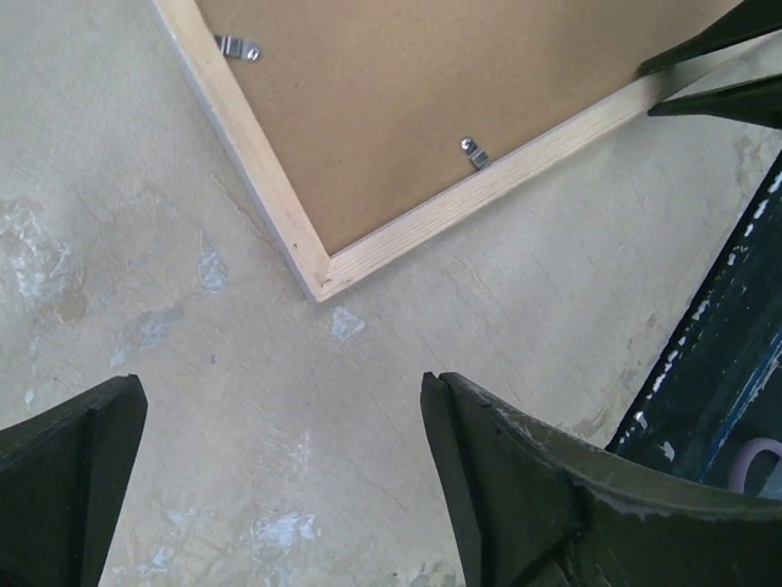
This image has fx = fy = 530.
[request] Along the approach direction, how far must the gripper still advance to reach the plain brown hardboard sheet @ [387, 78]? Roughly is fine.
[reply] Roughly 0.16 m.
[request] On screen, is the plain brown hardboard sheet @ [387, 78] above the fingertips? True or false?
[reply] True.
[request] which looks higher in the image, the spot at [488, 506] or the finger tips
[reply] The finger tips.
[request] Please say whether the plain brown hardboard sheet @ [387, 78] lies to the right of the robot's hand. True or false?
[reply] true
